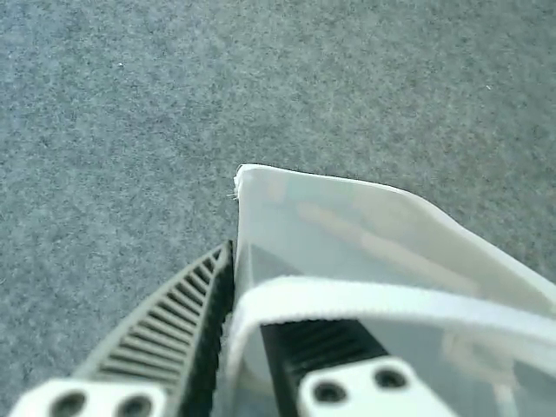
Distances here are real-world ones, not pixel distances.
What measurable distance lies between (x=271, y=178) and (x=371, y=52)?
0.129 m

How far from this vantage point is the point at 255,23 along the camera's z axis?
0.996ft

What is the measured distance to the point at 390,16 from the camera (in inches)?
12.16

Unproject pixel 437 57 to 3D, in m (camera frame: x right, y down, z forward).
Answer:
(0.122, -0.120, 0.301)

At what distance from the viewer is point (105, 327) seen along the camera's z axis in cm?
24.7

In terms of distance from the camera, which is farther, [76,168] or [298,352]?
[76,168]

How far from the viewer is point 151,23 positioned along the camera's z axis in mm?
298

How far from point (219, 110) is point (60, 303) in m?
0.167

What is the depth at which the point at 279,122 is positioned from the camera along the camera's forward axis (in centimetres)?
28.5

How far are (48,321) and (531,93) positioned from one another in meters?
0.375

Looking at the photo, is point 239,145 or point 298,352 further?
point 239,145

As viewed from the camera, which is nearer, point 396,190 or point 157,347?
point 157,347

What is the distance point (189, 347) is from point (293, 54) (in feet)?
0.853

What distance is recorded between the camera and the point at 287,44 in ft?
0.985

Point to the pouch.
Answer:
(365,234)

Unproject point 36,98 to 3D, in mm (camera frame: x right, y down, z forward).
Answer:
(-173, -83, 280)

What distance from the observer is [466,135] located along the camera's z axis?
0.945 feet

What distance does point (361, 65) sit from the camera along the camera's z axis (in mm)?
298
